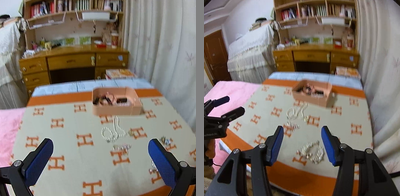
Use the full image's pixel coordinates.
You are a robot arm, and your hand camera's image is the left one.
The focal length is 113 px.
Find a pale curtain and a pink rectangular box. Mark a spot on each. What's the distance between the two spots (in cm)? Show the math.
Pale curtain: pixel (182, 47), depth ≈ 37.9 cm
Pink rectangular box: pixel (116, 109), depth ≈ 38.7 cm
Offset across the image ≈ 46.0 cm
Depth offset = 38.7 − 37.9 = 0.8 cm
Straight-line distance = √(offset across the image² + depth offset²) = √(46.0² + 0.8²) = 46.0 cm
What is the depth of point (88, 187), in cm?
21.7
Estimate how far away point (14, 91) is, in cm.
101.1
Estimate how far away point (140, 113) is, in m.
0.417
